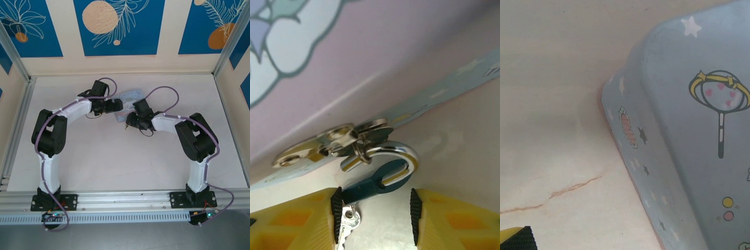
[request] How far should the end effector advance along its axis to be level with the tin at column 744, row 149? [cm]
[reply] The tin at column 744, row 149 is 0.8 cm ahead.
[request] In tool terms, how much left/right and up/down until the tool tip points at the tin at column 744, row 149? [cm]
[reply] Just 2.7 cm right and 3.2 cm up.
